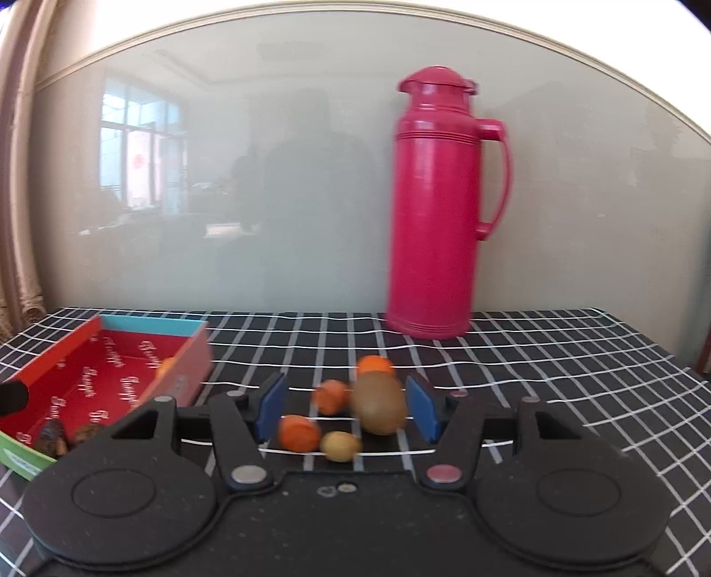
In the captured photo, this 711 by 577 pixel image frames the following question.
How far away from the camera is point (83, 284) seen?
53.6 cm

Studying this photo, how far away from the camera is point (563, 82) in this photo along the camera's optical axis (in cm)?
42.9

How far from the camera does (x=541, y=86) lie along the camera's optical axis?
1.432 ft

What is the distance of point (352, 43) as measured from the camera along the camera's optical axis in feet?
1.386

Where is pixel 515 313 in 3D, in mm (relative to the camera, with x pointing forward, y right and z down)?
(535, 294, 21)

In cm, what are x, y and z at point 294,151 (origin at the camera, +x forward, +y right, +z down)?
(48.3, -8.6, -23.8)

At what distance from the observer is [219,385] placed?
326mm

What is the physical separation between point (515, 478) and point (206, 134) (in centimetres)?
58.7

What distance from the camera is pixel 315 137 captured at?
0.477m

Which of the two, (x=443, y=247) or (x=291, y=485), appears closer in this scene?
(x=291, y=485)

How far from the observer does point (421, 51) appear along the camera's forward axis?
1.399 ft

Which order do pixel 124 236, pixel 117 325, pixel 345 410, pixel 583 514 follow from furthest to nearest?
1. pixel 124 236
2. pixel 117 325
3. pixel 345 410
4. pixel 583 514

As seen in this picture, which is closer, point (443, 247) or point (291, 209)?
point (443, 247)

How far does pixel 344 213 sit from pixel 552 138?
1.360ft

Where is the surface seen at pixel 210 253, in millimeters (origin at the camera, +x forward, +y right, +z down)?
(530, -238, -82)

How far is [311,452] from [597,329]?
517 mm

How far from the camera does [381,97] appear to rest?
0.456 m

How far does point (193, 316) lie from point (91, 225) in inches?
12.39

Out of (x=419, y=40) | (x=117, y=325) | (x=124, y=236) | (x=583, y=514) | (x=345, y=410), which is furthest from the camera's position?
(x=124, y=236)

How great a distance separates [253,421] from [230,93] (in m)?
0.548

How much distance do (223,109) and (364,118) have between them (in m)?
0.234

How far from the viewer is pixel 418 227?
420 mm

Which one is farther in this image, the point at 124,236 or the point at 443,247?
the point at 124,236
